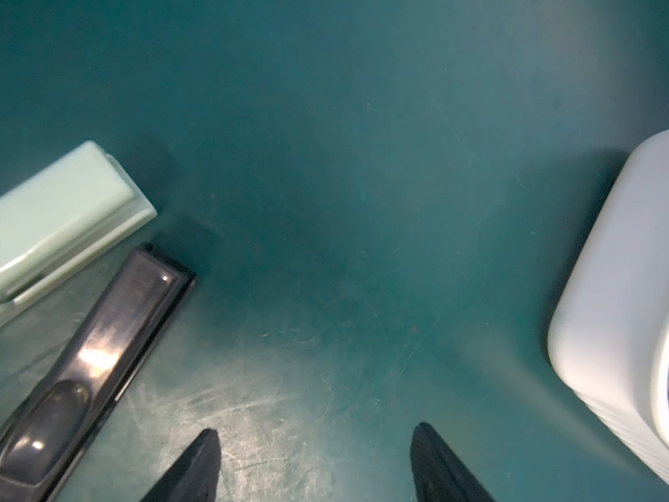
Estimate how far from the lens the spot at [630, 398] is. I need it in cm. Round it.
I'd estimate 18 centimetres.
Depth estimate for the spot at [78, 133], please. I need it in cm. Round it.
Depth: 11 centimetres.
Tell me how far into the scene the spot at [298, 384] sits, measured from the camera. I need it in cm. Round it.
16 centimetres from the camera.
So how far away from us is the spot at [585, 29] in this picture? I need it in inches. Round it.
Roughly 9 inches.
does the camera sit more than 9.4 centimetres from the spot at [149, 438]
yep
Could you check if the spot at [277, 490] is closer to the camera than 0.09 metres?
nope
